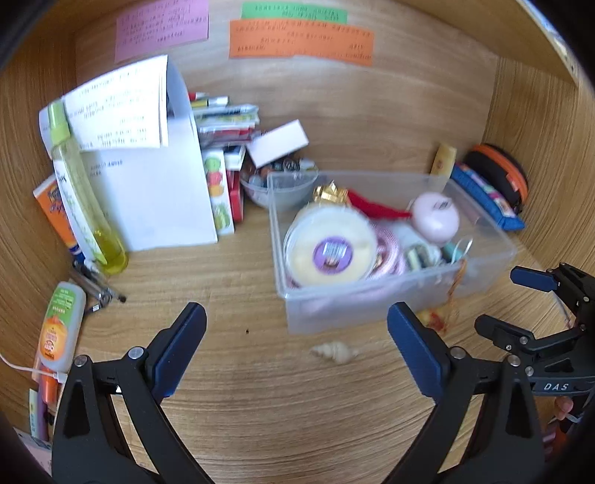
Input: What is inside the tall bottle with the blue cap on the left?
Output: The tall bottle's cap is green.
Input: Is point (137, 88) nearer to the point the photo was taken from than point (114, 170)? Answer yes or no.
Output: yes
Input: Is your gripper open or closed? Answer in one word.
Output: Open
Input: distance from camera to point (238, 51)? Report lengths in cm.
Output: ~22 centimeters
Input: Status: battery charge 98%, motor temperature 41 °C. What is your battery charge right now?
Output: My battery charge is 98%.
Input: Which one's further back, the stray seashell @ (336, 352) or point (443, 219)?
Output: point (443, 219)
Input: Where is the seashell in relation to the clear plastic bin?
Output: The seashell is on the wooden surface, just in front of the clear plastic bin.
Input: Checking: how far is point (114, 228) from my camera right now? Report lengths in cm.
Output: ~22 centimeters
